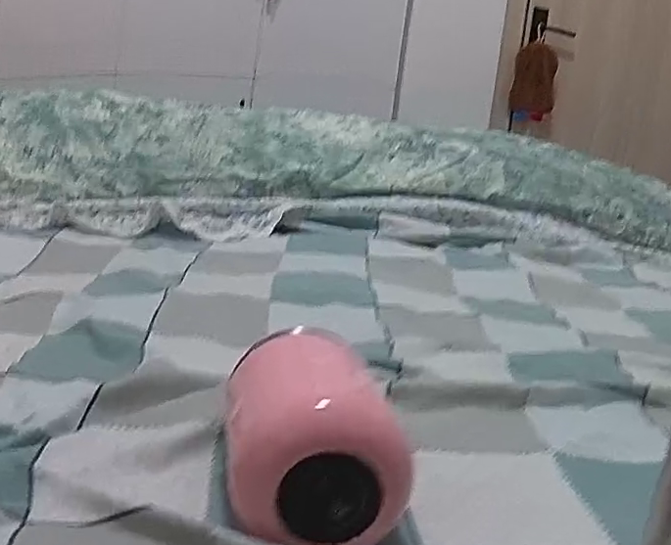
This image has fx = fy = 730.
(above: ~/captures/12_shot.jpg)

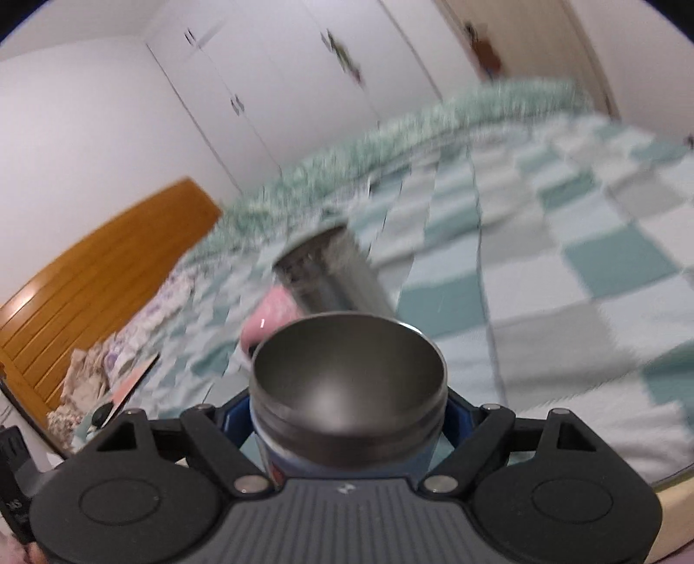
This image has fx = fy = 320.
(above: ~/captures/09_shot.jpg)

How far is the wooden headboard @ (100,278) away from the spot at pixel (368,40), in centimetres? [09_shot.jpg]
212.5

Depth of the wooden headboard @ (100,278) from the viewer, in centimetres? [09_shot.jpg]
125.6

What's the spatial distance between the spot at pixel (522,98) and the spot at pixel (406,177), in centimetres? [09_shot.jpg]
48.5

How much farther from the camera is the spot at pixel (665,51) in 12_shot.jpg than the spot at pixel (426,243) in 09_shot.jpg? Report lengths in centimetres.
180.7

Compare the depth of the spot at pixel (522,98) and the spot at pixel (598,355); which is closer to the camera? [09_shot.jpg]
spot at pixel (598,355)

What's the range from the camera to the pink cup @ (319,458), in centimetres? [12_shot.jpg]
29.1

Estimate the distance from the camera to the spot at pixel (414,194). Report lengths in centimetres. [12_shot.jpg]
108.2

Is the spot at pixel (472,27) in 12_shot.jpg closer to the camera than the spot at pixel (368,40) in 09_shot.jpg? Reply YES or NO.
NO

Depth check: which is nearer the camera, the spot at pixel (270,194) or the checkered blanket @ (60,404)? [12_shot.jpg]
checkered blanket @ (60,404)

